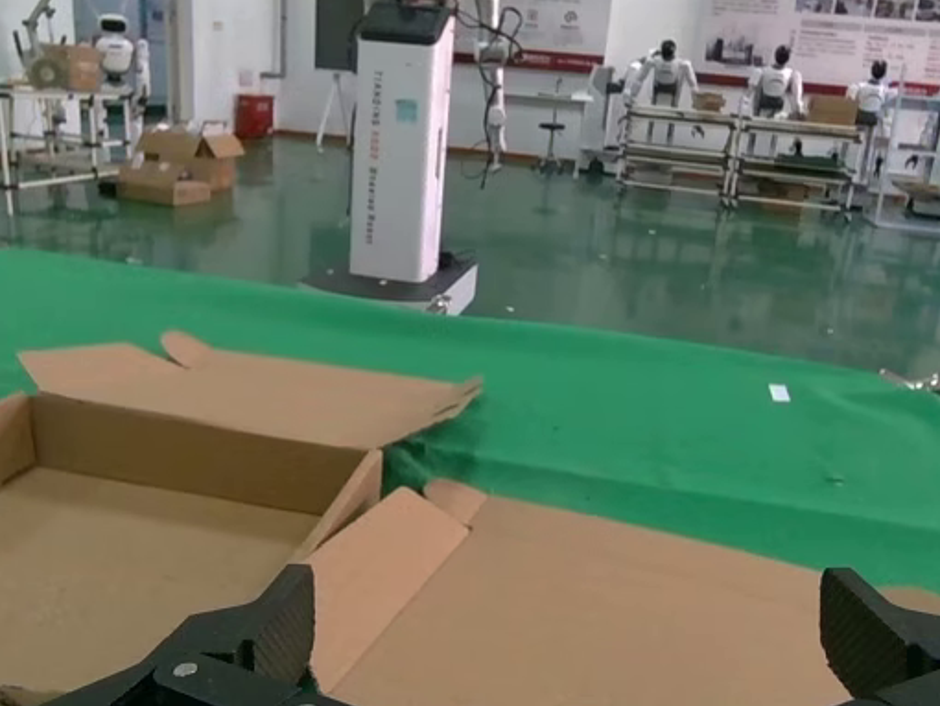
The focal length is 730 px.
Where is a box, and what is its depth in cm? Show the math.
Location: (826, 109)
Edges: (810, 108), (856, 113)
Span in the image = sqrt((856 - 810)^2 + (113 - 108)^2) = 46 px
Physical span: about 34.8 cm
Depth = focal length * physical span / span in the image = 730 * 34.8 / 46 = 552.3 cm
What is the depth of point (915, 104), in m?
5.671
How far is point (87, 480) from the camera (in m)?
0.479
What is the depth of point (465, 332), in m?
0.793
